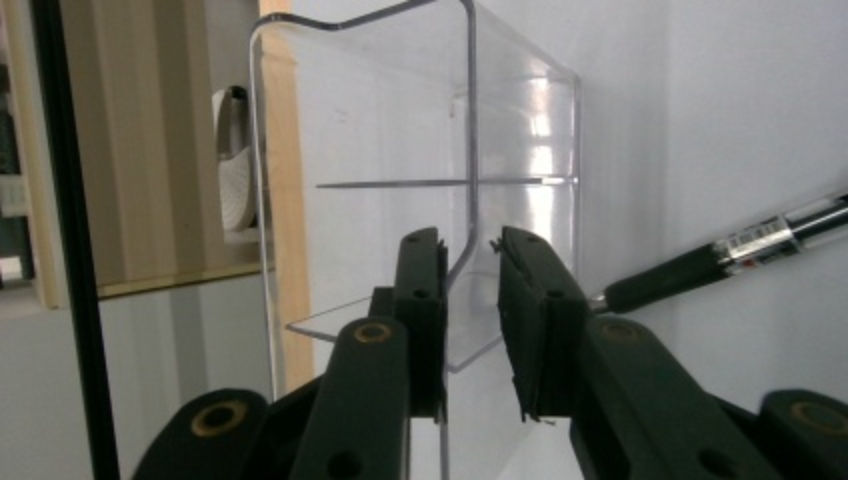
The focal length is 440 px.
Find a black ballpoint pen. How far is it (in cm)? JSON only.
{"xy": [797, 231], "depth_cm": 11.8}
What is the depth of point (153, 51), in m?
1.181
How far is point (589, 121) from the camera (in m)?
0.164
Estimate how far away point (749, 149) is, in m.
0.130
